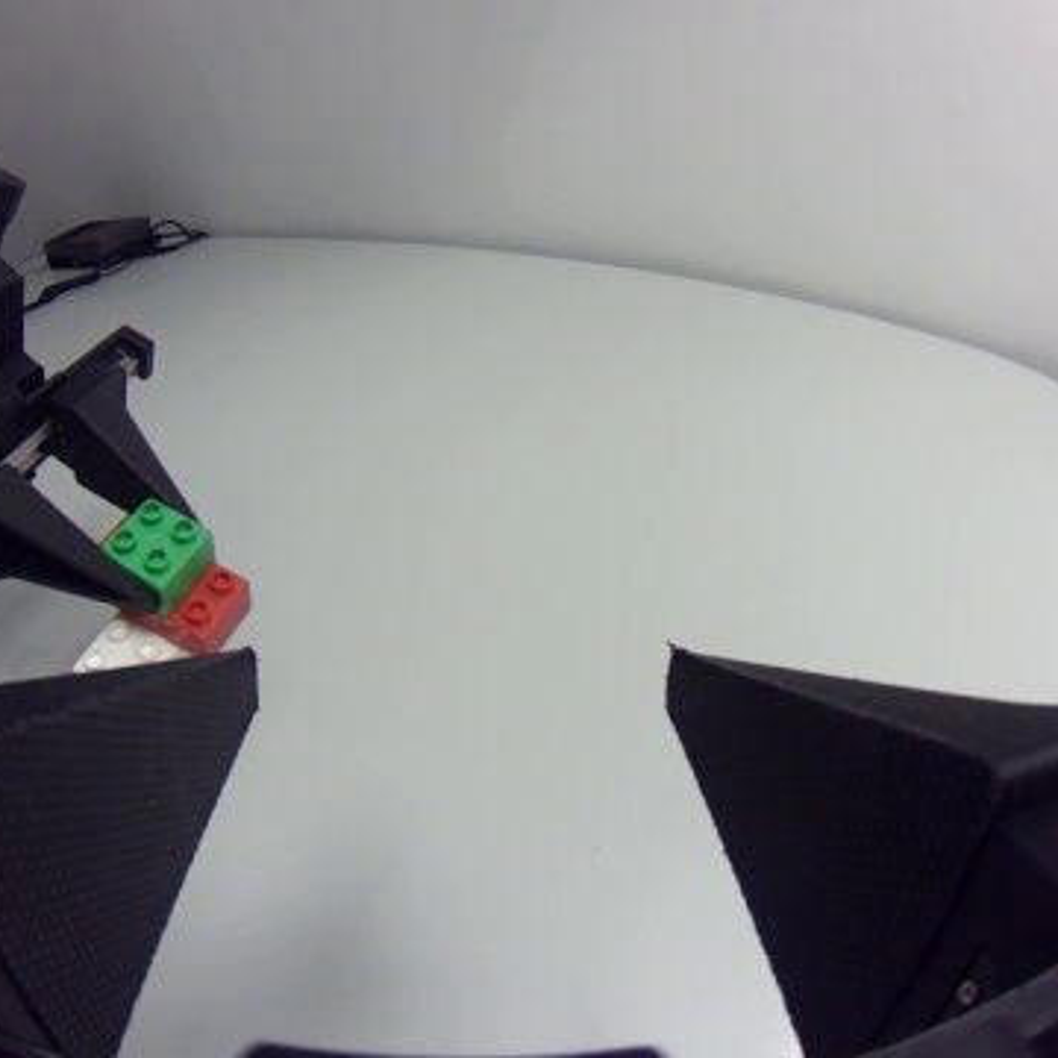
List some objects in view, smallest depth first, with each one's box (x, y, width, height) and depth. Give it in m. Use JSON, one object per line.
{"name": "white toy brick", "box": [73, 617, 112, 56], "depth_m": 0.218}
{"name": "red toy brick", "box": [147, 564, 103, 91], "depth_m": 0.220}
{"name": "black power adapter", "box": [44, 217, 115, 53], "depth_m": 0.949}

